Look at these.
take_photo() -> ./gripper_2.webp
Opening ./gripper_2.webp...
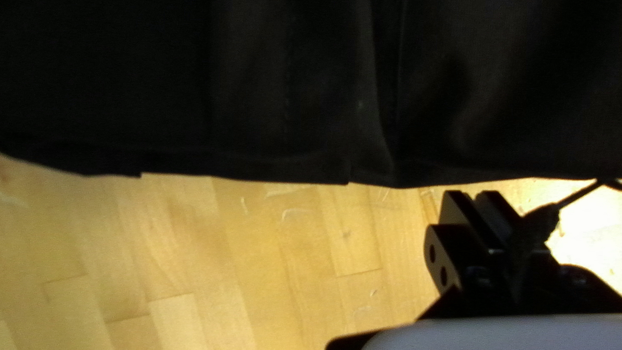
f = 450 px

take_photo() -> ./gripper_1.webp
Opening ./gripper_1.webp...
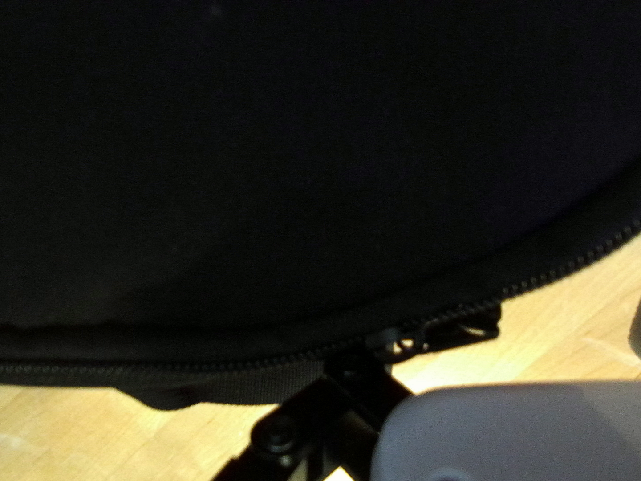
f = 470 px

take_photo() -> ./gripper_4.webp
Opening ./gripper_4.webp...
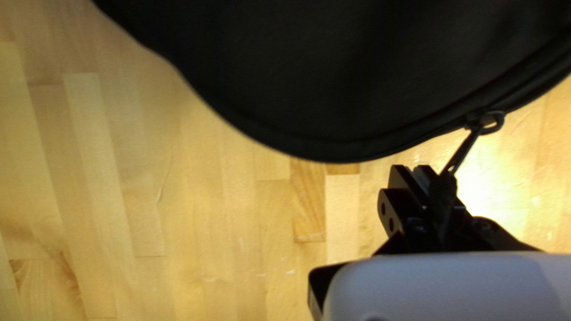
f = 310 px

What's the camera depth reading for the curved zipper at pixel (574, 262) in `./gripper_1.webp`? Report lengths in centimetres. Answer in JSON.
{"answer_cm": 9}
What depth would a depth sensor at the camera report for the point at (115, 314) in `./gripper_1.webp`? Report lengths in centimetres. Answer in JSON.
{"answer_cm": 10}
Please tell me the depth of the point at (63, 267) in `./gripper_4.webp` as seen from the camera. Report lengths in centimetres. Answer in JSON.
{"answer_cm": 29}
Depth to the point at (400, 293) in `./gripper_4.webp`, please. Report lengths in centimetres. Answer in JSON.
{"answer_cm": 7}
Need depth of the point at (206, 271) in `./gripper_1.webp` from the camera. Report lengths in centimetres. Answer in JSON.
{"answer_cm": 10}
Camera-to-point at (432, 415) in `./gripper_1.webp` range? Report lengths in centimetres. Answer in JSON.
{"answer_cm": 7}
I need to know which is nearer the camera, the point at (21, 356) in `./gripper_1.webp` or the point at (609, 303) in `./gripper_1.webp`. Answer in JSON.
{"answer": "point at (21, 356) in `./gripper_1.webp`"}
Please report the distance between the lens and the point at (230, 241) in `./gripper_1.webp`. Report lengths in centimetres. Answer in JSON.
{"answer_cm": 10}
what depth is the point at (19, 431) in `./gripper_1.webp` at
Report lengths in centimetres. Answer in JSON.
{"answer_cm": 21}
